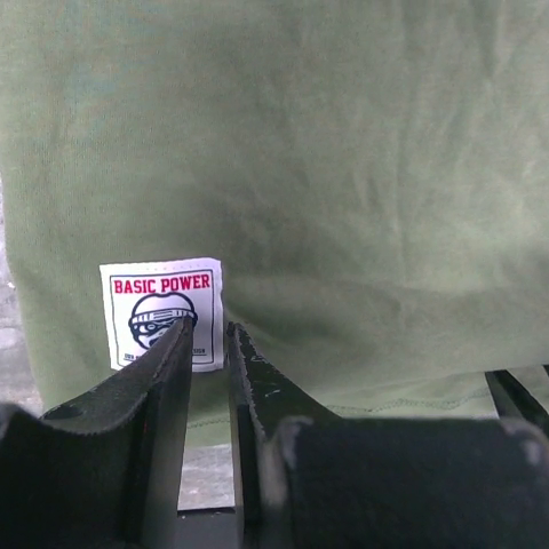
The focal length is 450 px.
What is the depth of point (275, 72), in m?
0.121
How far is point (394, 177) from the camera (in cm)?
14.6
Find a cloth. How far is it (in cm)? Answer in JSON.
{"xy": [380, 162], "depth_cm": 14.2}
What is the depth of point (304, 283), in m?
0.162
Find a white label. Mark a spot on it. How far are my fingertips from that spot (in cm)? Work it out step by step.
Where the fingertips would meet: at (209, 330), depth: about 14.9 cm
White label: at (149, 296), depth: about 14.3 cm
Forward = object depth - fingertip depth = 14.3 - 14.9 = -0.6 cm
Right of the fingertips: about -1.9 cm
Down from the fingertips: about -1.1 cm
Straight-line distance = sqrt(forward^2 + right^2 + down^2) = sqrt((-0.6)^2 + (-1.9)^2 + (-1.1)^2) = 2.3 cm
